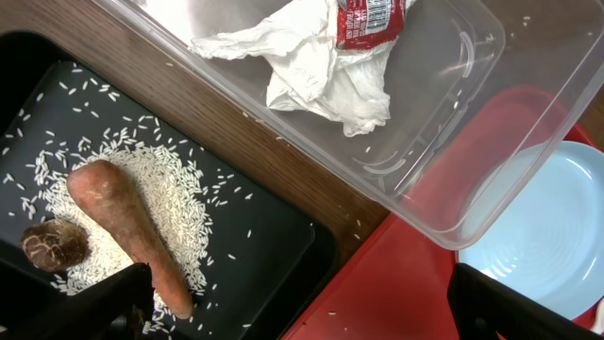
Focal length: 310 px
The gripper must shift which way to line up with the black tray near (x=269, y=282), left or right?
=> Pretty sure it's left.
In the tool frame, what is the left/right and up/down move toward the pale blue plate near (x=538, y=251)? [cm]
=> Aligning the claw with the pale blue plate near (x=538, y=251) in gripper coordinates takes 24.2cm to the right and 13.9cm down.
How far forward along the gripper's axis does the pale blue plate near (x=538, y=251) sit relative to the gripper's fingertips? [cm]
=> 17.2cm more.
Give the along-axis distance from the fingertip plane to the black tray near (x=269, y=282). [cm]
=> It's 13.4cm.
